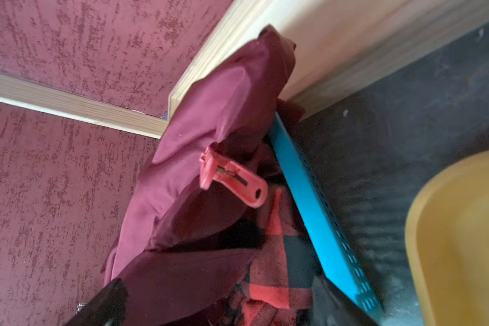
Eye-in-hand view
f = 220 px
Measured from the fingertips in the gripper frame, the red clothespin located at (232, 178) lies 0.8cm to the right, 2.4cm up and 5.1cm forward.
